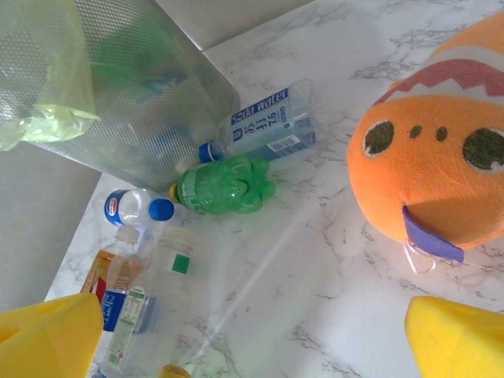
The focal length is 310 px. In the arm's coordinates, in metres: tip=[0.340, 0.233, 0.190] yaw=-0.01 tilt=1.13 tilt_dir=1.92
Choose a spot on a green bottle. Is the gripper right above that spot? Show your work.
Green bottle: at (233, 184)
Spot straight below the gripper: (408, 358)
Gap right in the image ≈ -0.110 m
Gap up in the image ≈ 0.152 m
Image right, in the arm's axes = (cos(yaw), sin(yaw)) = (cos(-0.01), sin(-0.01)) = (1.000, -0.010)
Image up, in the arm's axes = (-sin(yaw), cos(yaw)) = (0.010, 1.000)
Move = gap right × image right + gap up × image up = -0.110 × (1.000, -0.010) + 0.152 × (0.010, 1.000) = (-0.108, 0.153) m
New position = tip + move = (0.340, 0.233) + (-0.108, 0.153) = (0.232, 0.386) m
Length of the move = √((-0.108)² + 0.153²) = 0.187 m
Lined up (within 0.02 m)? 0.187 ≥ 0.02, so no
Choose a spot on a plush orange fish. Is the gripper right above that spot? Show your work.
Plush orange fish: at (426, 149)
Spot straight below the gripper: (408, 358)
Gap right in the image ≈ 0.056 m
Gap up in the image ≈ 0.090 m
Image right, in the arm's axes = (cos(yaw), sin(yaw)) = (cos(-0.01), sin(-0.01)) = (1.000, -0.010)
Image up, in the arm's axes = (-sin(yaw), cos(yaw)) = (0.010, 1.000)
Move = gap right × image right + gap up × image up = 0.056 × (1.000, -0.010) + 0.090 × (0.010, 1.000) = (0.057, 0.089) m
New position = tip + move = (0.340, 0.233) + (0.057, 0.089) = (0.397, 0.322) m
Length of the move = √(0.057² + 0.089²) = 0.106 m
Lined up (within 0.02 m)? 0.106 ≥ 0.02, so no
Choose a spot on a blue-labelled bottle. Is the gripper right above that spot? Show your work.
Blue-labelled bottle: at (277, 126)
Spot straight below the gripper: (408, 358)
Gap right in the image ≈ -0.056 m
Gap up in the image ≈ 0.200 m
Image right, in the arm's axes = (cos(yaw), sin(yaw)) = (cos(-0.01), sin(-0.01)) = (1.000, -0.010)
Image up, in the arm's axes = (-sin(yaw), cos(yaw)) = (0.010, 1.000)
Move = gap right × image right + gap up × image up = -0.056 × (1.000, -0.010) + 0.200 × (0.010, 1.000) = (-0.054, 0.201) m
New position = tip + move = (0.340, 0.233) + (-0.054, 0.201) = (0.286, 0.434) m
Length of the move = √((-0.054)² + 0.201²) = 0.208 m
Lined up (within 0.02 m)? 0.208 ≥ 0.02, so no
